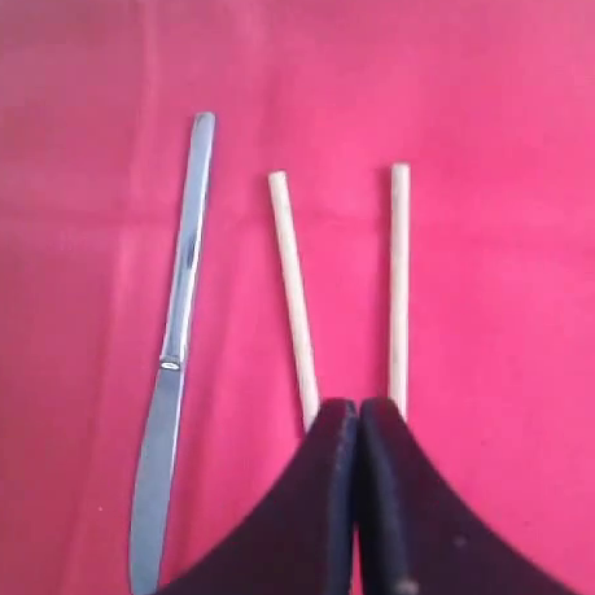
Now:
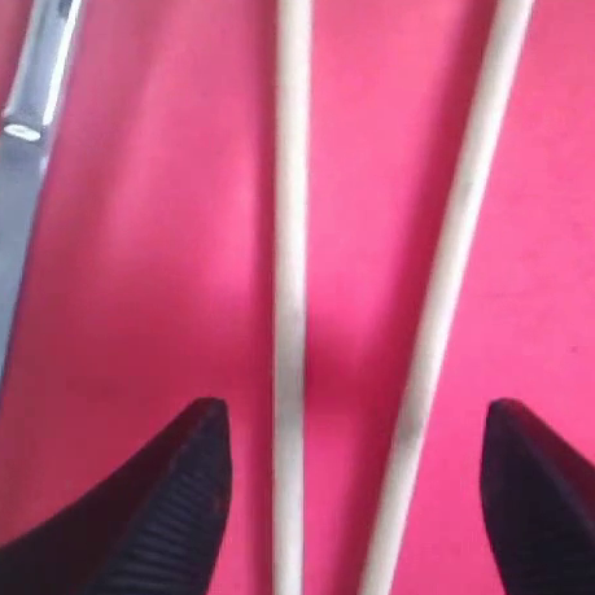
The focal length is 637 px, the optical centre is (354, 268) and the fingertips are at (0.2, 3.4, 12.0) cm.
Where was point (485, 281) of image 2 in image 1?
[420, 411]
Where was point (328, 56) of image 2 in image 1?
[314, 297]
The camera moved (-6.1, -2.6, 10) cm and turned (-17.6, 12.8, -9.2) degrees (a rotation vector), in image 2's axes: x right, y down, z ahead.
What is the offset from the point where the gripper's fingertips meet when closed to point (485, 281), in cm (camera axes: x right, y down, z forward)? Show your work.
Same point in image 1: (420, 411)
Lens distortion: small
Without the rotation = (420, 411) rotated by (17.6, -12.8, 9.2) degrees = (269, 210)
Disparity in x = 269 − 485 = -216 px
Pixels from centre = 269 − 354 = -85 px
Depth = (focal length × move right − pixels from centre × move ahead) / disparity = (637 × (-6.1) − (-85) × 10) / (-216) = (-3885.7 − (-850)) / (-216) = -3035.7 / (-216) = 14.1 cm
Right of the camera = (x − centre x) × depth / focal length = (485 − 354) × 14.1 / 637 = 2.9 cm
Down from the camera = (y − centre y) × depth / focal length = (281 − 268) × 14.1 / 637 = 0.3 cm
Offset = (right, down, depth) − fingertips = (2.9, 0.3, 14.1) − (0.2, 3.4, 12.0) = (2.7, -3.1, 2.1) cm
Would the fingertips close on that exact spot? no
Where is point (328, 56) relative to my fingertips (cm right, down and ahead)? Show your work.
Same point in image 1: (314, 297)
Lens distortion: small
Without the rotation = (314, 297) rotated by (17.6, -12.8, 9.2) degrees = (174, 75)
Disparity in x = 174 − 328 = -154 px
Pixels from centre = 174 − 354 = -180 px
Depth = (focal length × move right − pixels from centre × move ahead) / disparity = (637 × (-6.1) − (-180) × 10) / (-154) = (-3885.7 − (-1800)) / (-154) = -2085.7 / (-154) = 13.5 cm
Right of the camera = (x − centre x) × depth / focal length = (328 − 354) × 13.5 / 637 = -0.6 cm
Down from the camera = (y − centre y) × depth / focal length = (56 − 268) × 13.5 / 637 = -4.5 cm
Offset = (right, down, depth) − fingertips = (-0.6, -4.5, 13.5) − (0.2, 3.4, 12.0) = (-0.8, -7.9, 1.5) cm
Would the fingertips close on that exact spot? no
